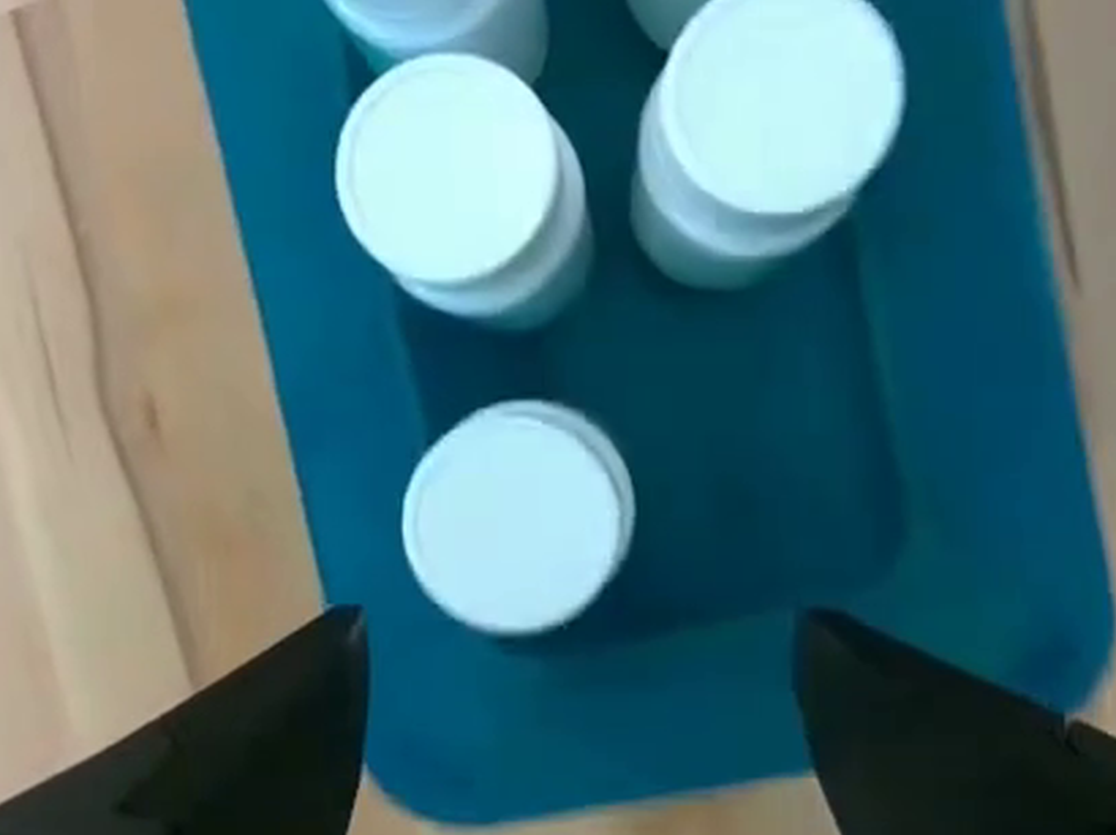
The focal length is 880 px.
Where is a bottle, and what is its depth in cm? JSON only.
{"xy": [458, 169], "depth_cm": 13.7}
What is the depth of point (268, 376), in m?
0.218
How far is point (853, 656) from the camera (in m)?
0.090
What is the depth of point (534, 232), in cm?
13.7
